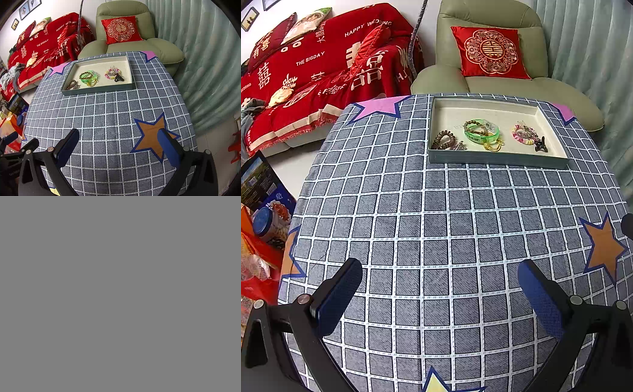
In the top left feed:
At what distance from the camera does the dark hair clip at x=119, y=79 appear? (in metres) ~0.353 metres
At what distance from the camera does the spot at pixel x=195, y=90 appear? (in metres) ~0.590 metres
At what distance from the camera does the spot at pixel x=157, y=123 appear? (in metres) ~0.263 metres
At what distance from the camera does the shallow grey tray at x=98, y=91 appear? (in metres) ~0.339 metres
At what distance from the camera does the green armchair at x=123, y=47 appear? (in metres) ~0.760 metres
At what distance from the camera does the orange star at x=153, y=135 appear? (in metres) ~0.244 metres
